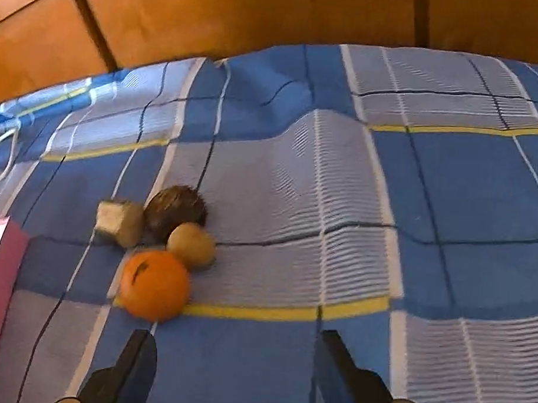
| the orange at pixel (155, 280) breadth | 4 cm |
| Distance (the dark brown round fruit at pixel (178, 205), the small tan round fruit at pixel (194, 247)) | 4 cm |
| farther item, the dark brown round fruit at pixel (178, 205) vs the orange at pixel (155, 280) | the dark brown round fruit |
